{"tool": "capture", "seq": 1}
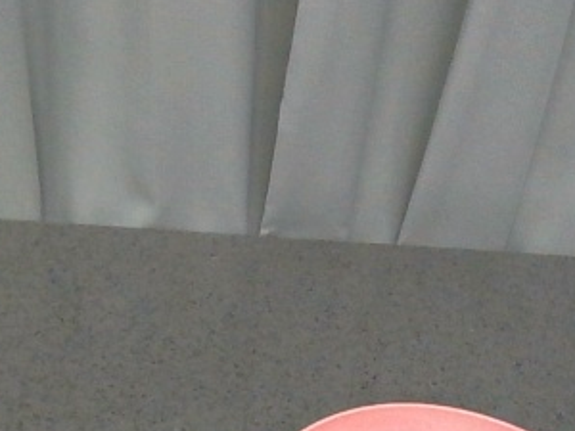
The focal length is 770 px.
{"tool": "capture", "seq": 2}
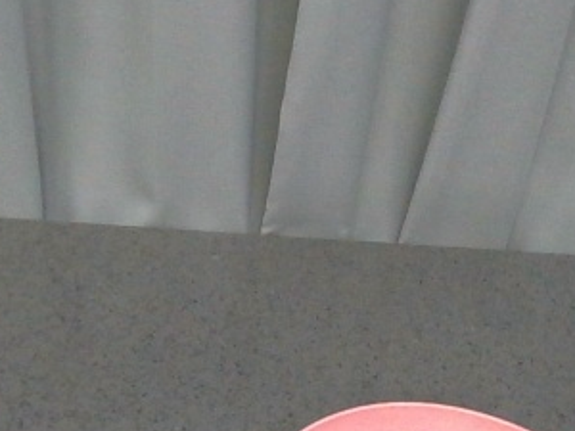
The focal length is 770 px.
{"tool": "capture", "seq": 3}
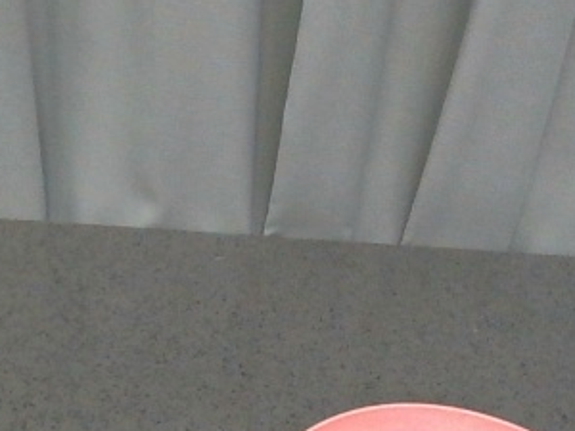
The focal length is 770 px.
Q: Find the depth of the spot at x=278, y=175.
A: 0.67 metres
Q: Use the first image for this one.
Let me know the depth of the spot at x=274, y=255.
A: 0.68 metres
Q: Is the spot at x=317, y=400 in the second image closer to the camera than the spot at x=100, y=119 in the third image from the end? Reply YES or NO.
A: YES
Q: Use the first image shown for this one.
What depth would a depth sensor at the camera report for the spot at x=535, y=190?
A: 0.70 metres
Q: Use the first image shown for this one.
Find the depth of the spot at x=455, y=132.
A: 0.65 metres
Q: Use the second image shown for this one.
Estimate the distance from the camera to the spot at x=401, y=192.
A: 0.70 metres
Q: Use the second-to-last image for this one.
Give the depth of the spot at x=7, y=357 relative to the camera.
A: 0.51 metres
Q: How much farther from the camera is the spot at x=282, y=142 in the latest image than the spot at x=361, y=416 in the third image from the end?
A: 0.19 metres
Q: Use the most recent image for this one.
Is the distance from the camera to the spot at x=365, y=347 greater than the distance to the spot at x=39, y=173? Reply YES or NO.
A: NO
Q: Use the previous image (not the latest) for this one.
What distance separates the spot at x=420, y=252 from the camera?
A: 0.71 metres
